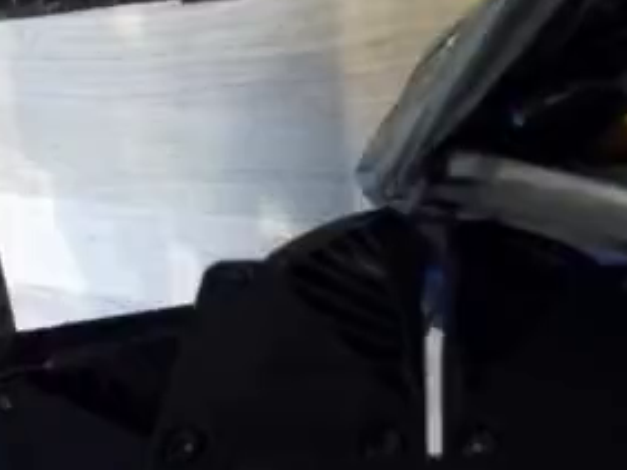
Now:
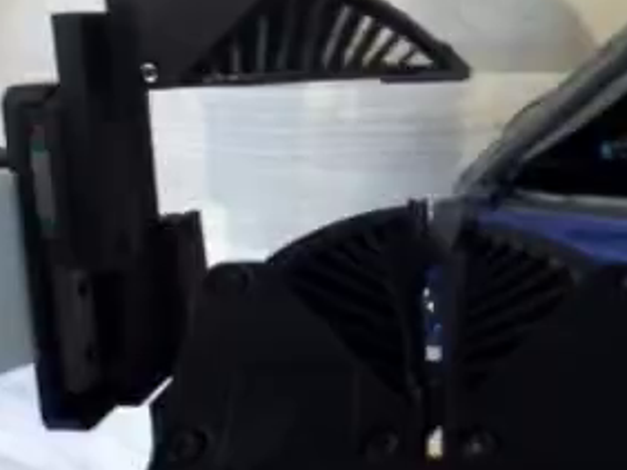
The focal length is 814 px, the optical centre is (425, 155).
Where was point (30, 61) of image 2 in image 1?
out of view
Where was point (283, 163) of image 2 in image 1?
[130, 105]
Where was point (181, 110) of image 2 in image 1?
[2, 48]
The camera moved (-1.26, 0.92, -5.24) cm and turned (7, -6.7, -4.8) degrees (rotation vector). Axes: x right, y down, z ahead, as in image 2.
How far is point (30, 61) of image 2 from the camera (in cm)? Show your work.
Same point in image 1: out of view, so can't triangulate
Depth by eye ~ 55.1 cm
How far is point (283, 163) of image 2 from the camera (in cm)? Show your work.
Same point in image 1: (130, 105)
Lens distortion: small
With the camera's turn undone = (130, 105) rotated by (-7, 6.7, 4.8) degrees = (235, 185)
Parallax in x = 235 - 283 = -48 px
Pixels from centre = 235 - 425 = -190 px
Depth = (focal length * move right - pixels from centre * move ahead) / parallax = (814 * (-1.26) - (-190) * (-5.24)) / (-48) = (-1025.64 - 995.6) / (-48) = -2021.24 / (-48) = 42.1 cm
